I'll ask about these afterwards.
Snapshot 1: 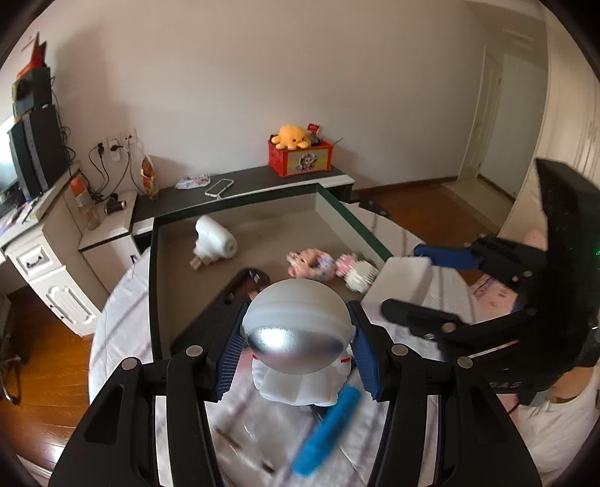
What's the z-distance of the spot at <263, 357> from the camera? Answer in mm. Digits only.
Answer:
87
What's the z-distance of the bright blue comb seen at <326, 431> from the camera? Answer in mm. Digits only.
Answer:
153
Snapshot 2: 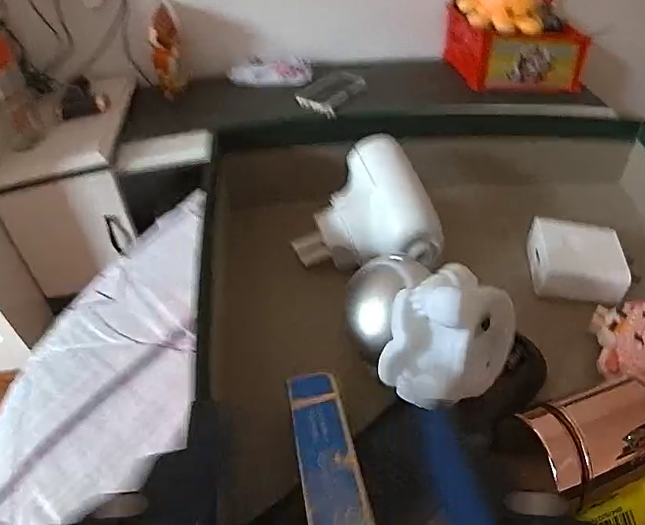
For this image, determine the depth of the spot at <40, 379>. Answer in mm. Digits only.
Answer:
206
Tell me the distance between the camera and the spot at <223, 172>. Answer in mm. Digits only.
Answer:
254
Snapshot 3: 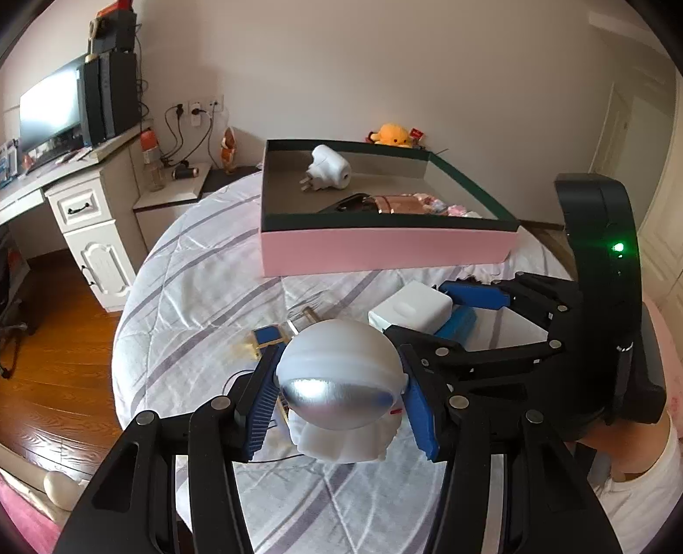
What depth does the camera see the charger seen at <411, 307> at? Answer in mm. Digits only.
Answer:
182
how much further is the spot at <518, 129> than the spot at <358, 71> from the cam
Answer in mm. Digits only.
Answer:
389
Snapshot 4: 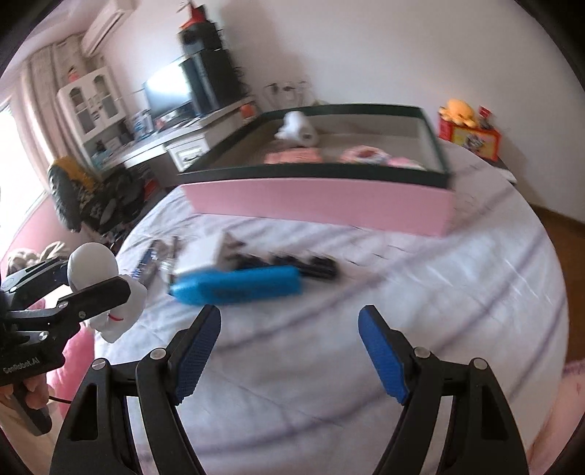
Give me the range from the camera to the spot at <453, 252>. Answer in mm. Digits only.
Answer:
142
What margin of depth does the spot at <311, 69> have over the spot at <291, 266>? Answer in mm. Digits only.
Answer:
790
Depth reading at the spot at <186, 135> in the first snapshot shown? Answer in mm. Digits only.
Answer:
1016
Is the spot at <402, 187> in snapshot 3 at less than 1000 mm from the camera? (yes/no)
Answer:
yes
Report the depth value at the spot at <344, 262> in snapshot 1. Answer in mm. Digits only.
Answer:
297
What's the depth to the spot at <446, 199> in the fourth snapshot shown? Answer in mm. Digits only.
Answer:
132
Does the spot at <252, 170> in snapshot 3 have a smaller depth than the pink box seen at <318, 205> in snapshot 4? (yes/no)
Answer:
no
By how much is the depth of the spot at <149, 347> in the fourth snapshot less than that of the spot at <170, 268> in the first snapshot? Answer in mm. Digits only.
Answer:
150
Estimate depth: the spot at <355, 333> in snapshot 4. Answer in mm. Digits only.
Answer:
126
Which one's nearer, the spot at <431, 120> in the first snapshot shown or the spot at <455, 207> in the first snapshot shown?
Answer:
spot at <431, 120> in the first snapshot shown
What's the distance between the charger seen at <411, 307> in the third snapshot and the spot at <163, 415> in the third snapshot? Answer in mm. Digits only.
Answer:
181
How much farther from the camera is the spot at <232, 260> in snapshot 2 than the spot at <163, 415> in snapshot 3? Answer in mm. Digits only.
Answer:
125
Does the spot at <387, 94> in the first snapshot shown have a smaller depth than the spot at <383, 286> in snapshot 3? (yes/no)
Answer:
no
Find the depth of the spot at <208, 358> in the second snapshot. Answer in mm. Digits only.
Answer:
164
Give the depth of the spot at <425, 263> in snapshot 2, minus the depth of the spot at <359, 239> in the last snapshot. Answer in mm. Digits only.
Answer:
44
